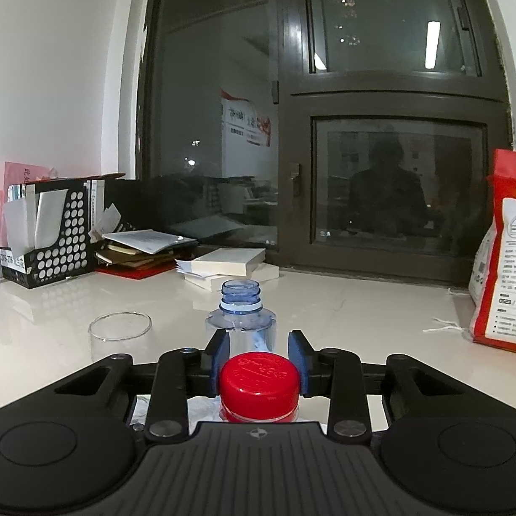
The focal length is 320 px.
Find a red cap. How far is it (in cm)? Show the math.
Position in the image: (259, 385)
Edge pixels: (219, 386), (299, 386)
Size in the image = 299 - 219 = 80 px
Actual size ≈ 2.6 cm
Distance = focal length × actual size / size in the image = 320 × 2.6 / 80 = 10.4 cm
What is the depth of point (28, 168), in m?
0.834
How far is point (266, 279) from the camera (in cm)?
87.4
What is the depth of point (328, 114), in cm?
83.0
